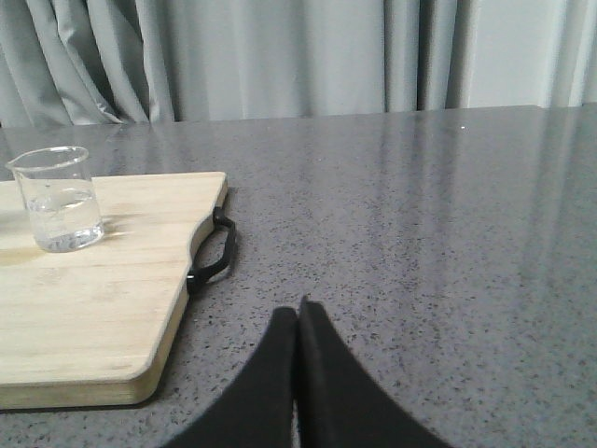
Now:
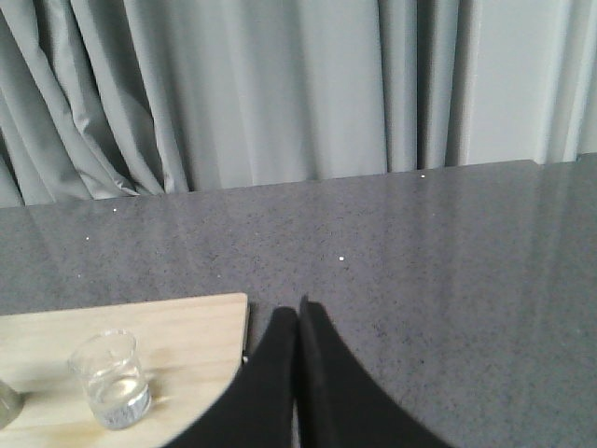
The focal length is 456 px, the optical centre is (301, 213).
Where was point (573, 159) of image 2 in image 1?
[578, 105]
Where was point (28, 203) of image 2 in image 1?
[4, 126]
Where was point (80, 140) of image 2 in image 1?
[63, 52]
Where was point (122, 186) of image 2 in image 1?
[105, 110]
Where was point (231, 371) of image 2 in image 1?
[200, 217]
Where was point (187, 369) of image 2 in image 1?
[150, 215]
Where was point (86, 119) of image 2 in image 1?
[71, 28]
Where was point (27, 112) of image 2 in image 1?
[12, 20]
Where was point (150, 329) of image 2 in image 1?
[114, 190]
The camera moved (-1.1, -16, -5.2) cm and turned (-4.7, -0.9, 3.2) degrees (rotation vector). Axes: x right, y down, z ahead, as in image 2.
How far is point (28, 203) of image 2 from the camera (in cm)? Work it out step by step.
In image 1: (4, 126)
Lens distortion: small
Corrected for the turn = (4, 126) rotated by (4.7, 0.9, -3.2) degrees = (4, 104)
Disparity in y = 104 - 203 = -99 px
Pixels from centre = 104 - 213 = -109 px
Depth = (focal length * move down - pixels from centre * move ahead) / disparity = (456 * (-16) - (-109) * (-5.2)) / (-99) = (-7296 - 566.8) / (-99) = -7862.8 / (-99) = 79.4 cm
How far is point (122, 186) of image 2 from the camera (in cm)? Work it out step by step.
In image 1: (105, 110)
Lens distortion: small
Corrected for the turn = (105, 110) rotated by (4.7, 0.9, -3.2) degrees = (103, 82)
Disparity in y = 82 - 186 = -104 px
Pixels from centre = 82 - 213 = -131 px
Depth = (focal length * move down - pixels from centre * move ahead) / disparity = (456 * (-16) - (-131) * (-5.2)) / (-104) = (-7296 - 681.2) / (-104) = -7977.2 / (-104) = 76.7 cm
